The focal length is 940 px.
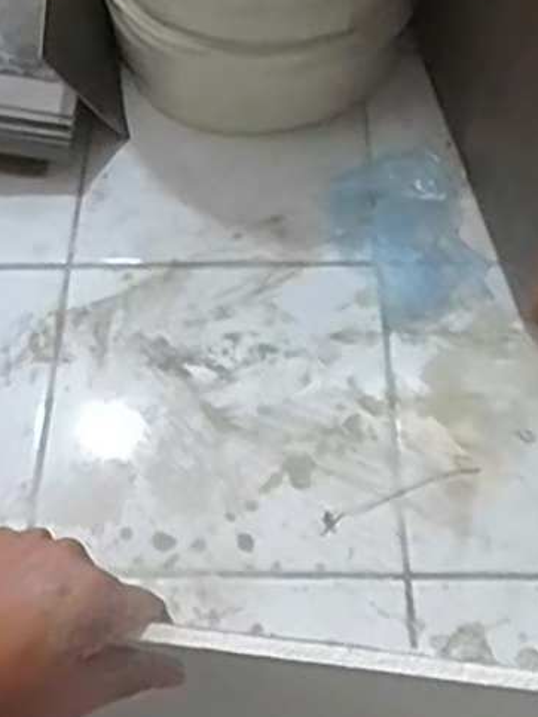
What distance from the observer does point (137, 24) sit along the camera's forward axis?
90.8 cm

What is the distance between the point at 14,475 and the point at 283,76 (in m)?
0.456

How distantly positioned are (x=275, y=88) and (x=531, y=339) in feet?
1.142

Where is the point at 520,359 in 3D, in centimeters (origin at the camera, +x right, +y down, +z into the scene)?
(22.1, -0.1, 83.7)

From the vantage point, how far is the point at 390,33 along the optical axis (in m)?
0.909

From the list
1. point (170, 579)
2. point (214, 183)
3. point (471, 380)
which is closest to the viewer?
point (170, 579)

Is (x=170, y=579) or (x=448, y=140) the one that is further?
(x=448, y=140)

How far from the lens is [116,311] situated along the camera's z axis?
0.862 meters

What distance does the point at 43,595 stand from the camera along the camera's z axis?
0.434 m

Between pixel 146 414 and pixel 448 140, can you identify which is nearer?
pixel 146 414

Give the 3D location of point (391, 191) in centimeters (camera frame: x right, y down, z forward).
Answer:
(11.6, -16.0, 88.6)

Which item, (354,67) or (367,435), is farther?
(354,67)

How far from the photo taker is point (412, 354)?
0.848 m

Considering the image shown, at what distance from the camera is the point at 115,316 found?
85.8cm

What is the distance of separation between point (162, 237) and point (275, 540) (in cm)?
31.6

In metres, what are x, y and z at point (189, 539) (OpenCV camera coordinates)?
(-0.065, 0.144, 0.765)

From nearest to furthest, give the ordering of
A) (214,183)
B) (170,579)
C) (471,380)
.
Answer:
(170,579) < (471,380) < (214,183)

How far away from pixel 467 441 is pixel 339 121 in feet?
1.222

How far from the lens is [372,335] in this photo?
33.77 inches

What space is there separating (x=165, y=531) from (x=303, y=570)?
11.5 centimetres

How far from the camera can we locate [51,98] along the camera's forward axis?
90.3 cm

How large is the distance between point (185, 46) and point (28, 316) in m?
0.302

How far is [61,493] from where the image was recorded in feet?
2.549
